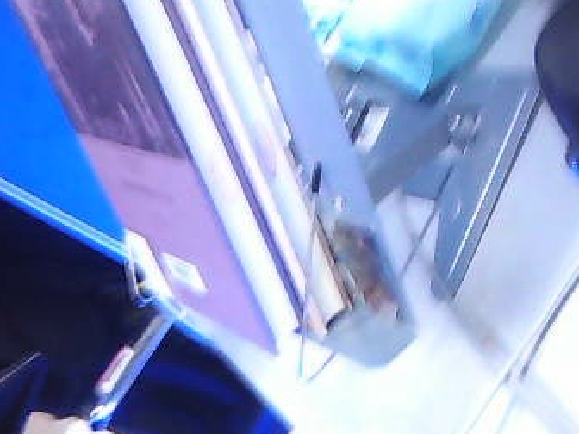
1. Which is the more faraway one, the point at (474,102) or the point at (569,396)?
The point at (474,102).
2. Which is the more faraway one, the point at (486,24) or the point at (541,207)?
The point at (486,24).
3. Which is the more faraway one, the point at (547,131) or the point at (345,6)?
The point at (345,6).
